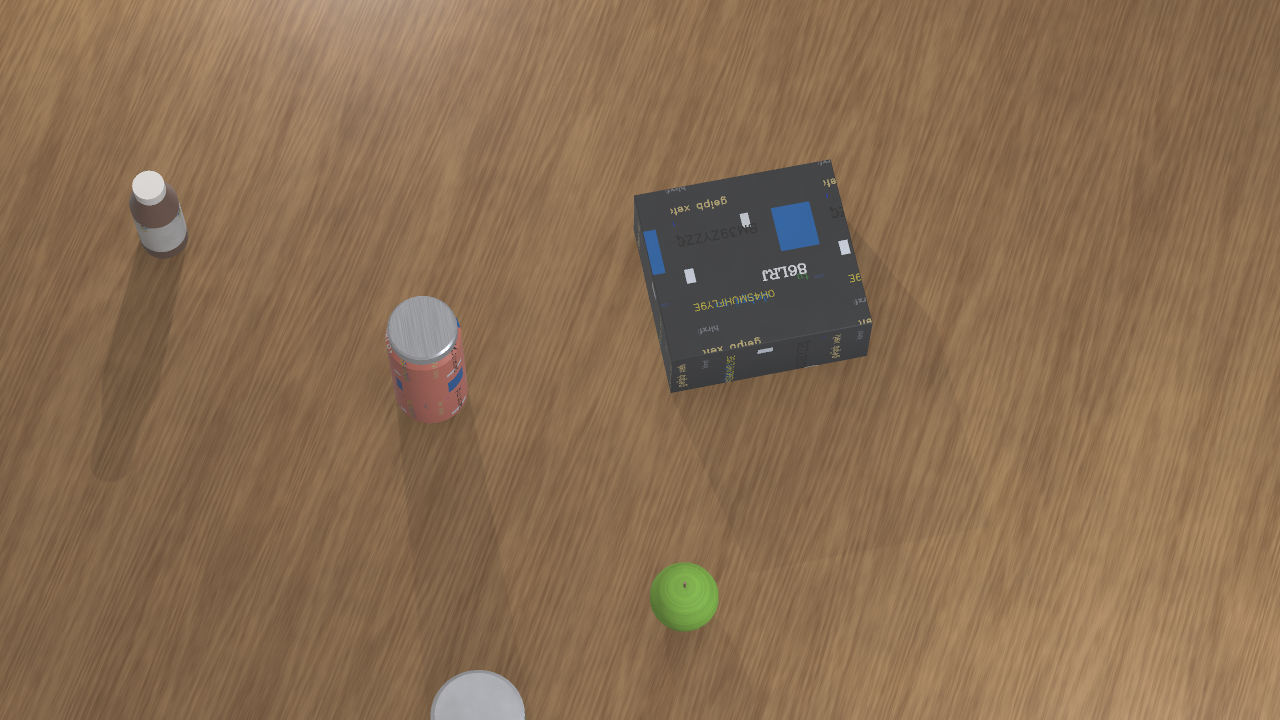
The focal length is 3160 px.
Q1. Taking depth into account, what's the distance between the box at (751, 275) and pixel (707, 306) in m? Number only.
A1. 0.05

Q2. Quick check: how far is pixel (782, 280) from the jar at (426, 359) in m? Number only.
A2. 0.35

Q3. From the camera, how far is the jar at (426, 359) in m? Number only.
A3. 2.85

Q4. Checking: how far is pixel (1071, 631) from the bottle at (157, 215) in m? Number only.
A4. 0.94

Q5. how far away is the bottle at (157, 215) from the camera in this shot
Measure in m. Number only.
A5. 2.98

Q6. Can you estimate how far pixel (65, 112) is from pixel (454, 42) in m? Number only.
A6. 0.39

